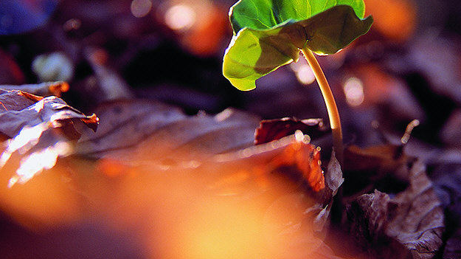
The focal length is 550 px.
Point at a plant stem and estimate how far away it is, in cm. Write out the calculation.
Location: (327, 102)
Edges: (306, 46), (341, 166)
Size in pixels = √((341 − 306)² + (166 − 46)²) = 125 px
Actual size ≈ 2.8 cm
Distance = focal length × actual size ÷ size in pixels = 550 × 2.8 ÷ 125 = 12.3 cm
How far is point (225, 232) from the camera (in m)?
0.105
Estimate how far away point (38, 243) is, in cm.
9.6
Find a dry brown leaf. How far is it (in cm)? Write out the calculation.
Location: (399, 218)
Edges: (351, 232), (440, 206)
Size in pixels = √((440 − 351)² + (232 − 206)²) = 93 px
Actual size ≈ 2.2 cm
Distance = focal length × actual size ÷ size in pixels = 550 × 2.2 ÷ 93 = 13.0 cm
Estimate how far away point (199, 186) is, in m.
0.104
